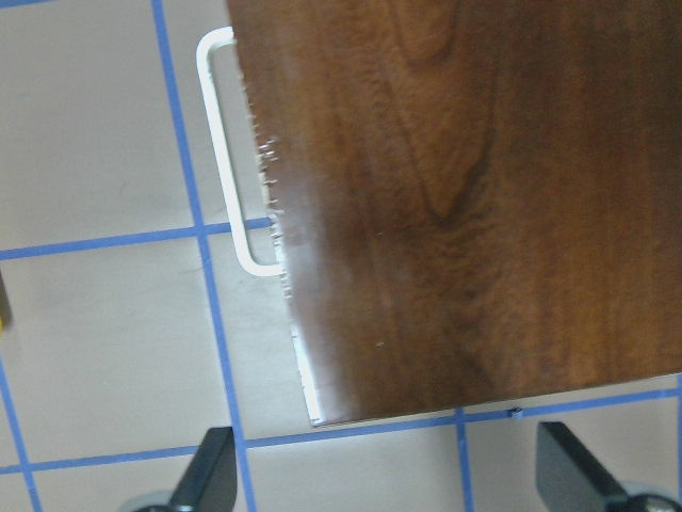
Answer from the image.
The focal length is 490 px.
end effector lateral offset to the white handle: 134 millimetres left.
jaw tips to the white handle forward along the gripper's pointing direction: 339 millimetres.
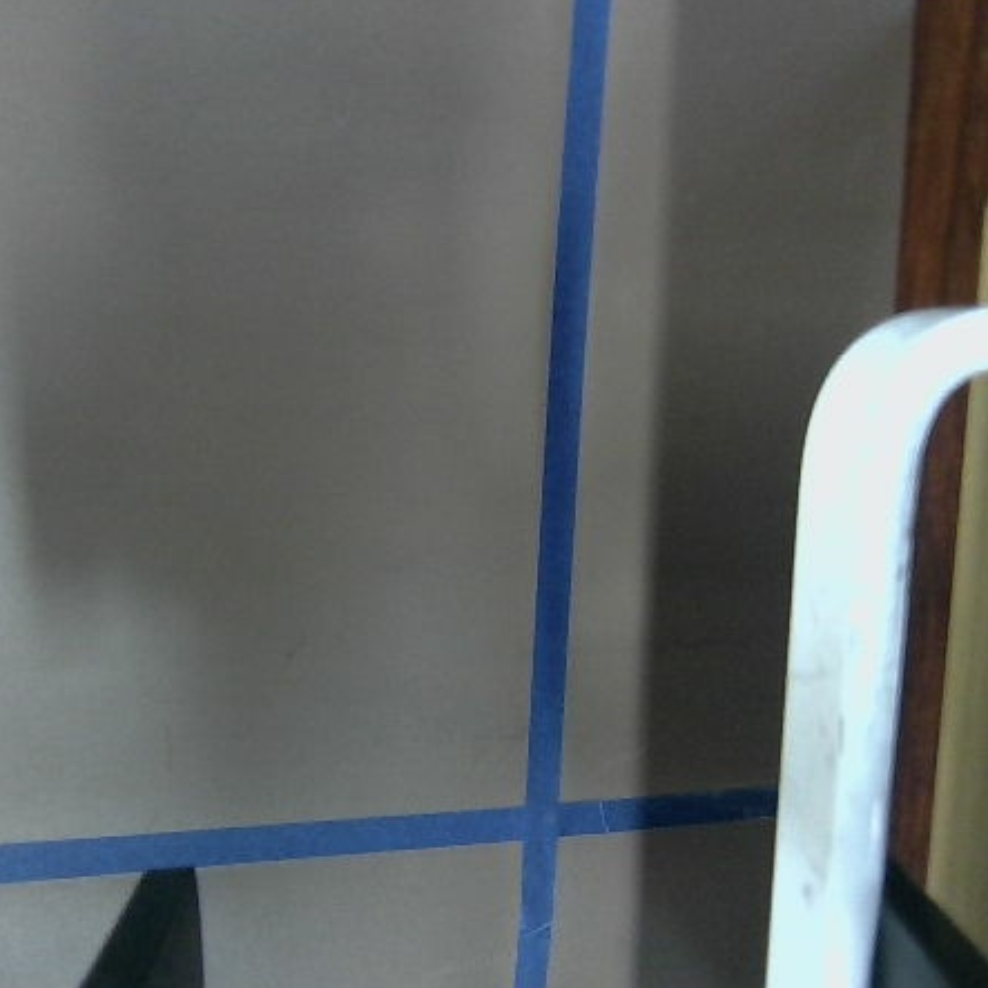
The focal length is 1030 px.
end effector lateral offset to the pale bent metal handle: 45 millimetres right.
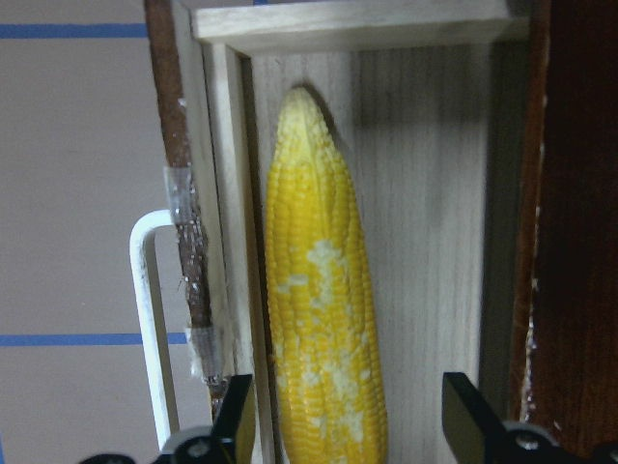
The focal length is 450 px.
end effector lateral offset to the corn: 9 millimetres left.
